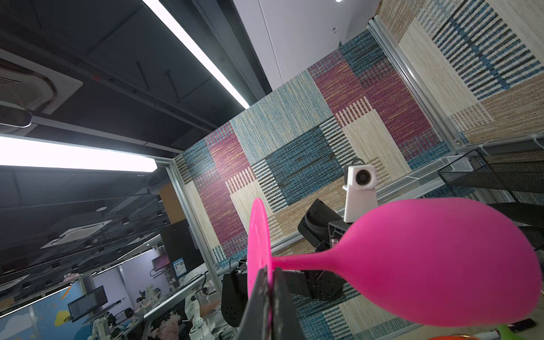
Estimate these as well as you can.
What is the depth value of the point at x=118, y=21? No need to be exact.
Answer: 202 cm
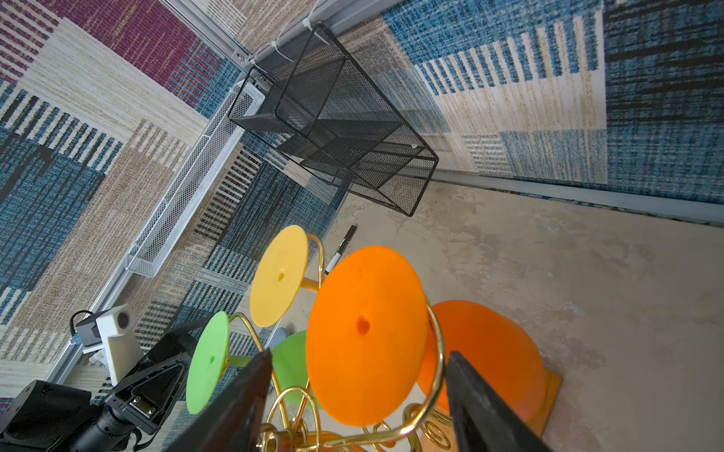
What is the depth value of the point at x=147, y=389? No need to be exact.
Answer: 30 cm
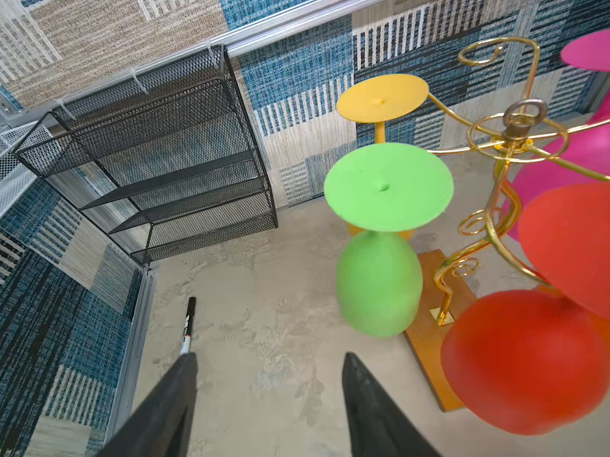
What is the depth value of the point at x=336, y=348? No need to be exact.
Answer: 45 cm
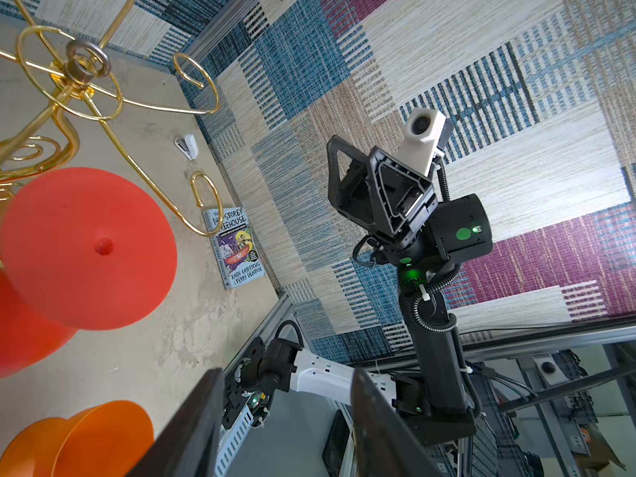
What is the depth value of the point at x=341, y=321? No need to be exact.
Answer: 86 cm
